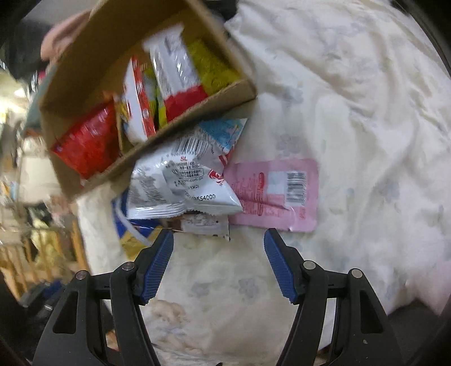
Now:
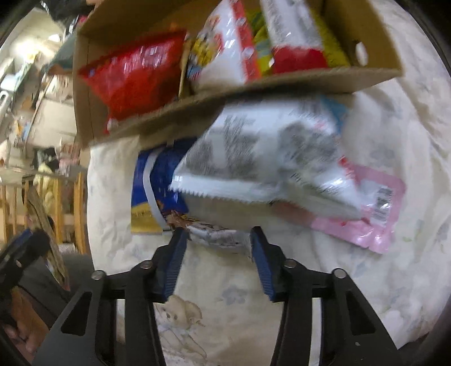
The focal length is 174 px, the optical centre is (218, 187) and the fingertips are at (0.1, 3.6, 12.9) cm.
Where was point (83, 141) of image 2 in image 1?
[68, 196]
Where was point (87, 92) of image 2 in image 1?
[61, 163]
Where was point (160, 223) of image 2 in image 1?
[145, 243]
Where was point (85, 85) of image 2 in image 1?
[58, 158]
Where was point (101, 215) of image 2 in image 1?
[98, 253]
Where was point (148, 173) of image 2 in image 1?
[118, 211]
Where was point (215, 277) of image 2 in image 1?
[183, 277]
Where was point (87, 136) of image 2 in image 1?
[70, 193]
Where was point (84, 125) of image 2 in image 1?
[65, 184]
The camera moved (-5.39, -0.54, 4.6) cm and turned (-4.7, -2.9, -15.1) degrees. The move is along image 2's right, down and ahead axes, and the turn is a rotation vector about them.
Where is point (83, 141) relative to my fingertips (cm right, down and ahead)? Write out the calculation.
In image 1: (68, 196)
Lens distortion: too large to triangulate
Depth by eye ≈ 14.9 cm
Right of the camera ≈ -15.5 cm
Down from the camera ≈ -5.2 cm
Offset = (right, down, depth) − fingertips = (-15.5, -5.2, 14.9) − (0.1, 3.6, 12.9) = (-15.6, -8.8, 2.0) cm
Is that point where the fingertips would close? no
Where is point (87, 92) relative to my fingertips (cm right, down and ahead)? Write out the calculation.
In image 1: (61, 163)
Lens distortion: too large to triangulate
Depth by eye ≈ 14.4 cm
Right of the camera ≈ -16.1 cm
Down from the camera ≈ -11.7 cm
Offset = (right, down, depth) − fingertips = (-16.1, -11.7, 14.4) − (0.1, 3.6, 12.9) = (-16.2, -15.3, 1.5) cm
Is that point where the fingertips would close? no
